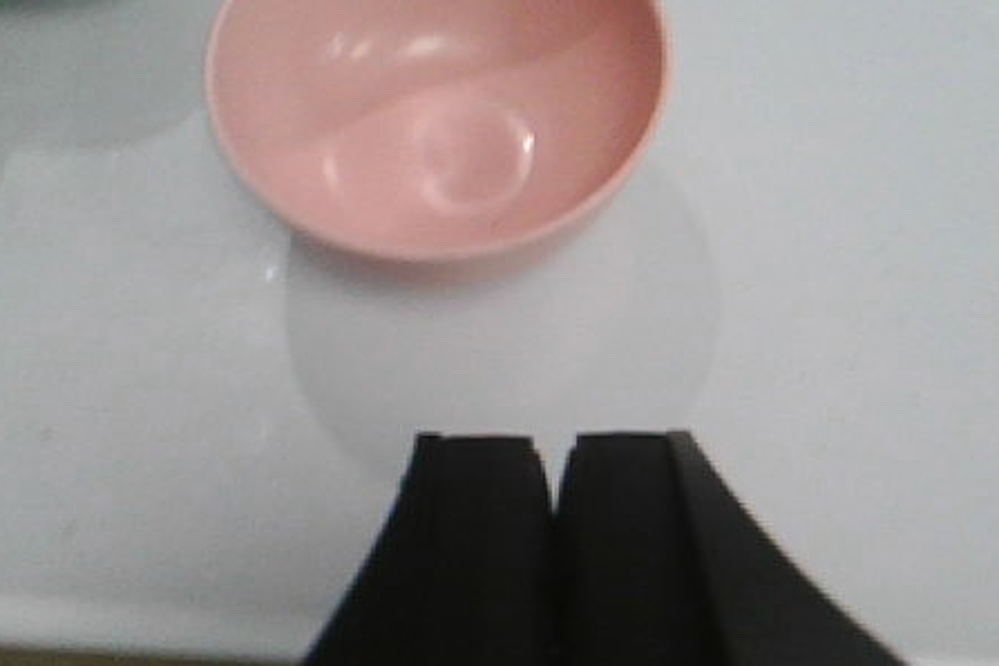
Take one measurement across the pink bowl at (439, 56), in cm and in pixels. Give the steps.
True size ≈ 13.3 cm
Opposite edges: (206, 72), (664, 72)
Apparent size = 664 − 206 = 458 px
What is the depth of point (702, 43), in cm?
40.0
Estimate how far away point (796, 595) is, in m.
0.083
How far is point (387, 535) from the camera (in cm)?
9.2
